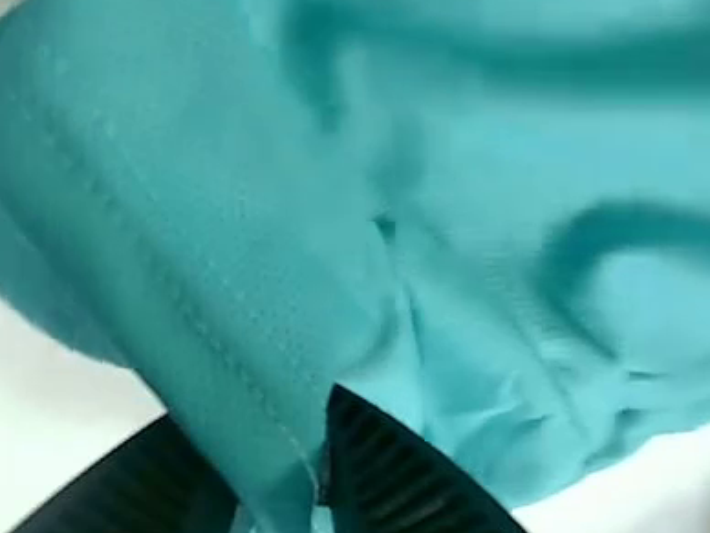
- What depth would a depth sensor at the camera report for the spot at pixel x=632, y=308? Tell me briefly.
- About 168 millimetres.
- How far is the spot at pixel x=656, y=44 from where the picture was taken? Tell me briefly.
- I'd say 157 millimetres.
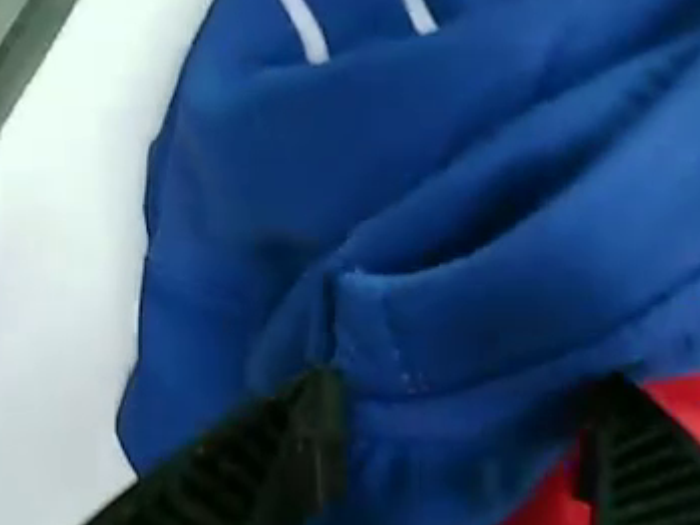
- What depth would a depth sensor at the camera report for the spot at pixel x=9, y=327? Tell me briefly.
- About 252 millimetres.
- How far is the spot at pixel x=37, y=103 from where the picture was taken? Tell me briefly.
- I'd say 255 millimetres.
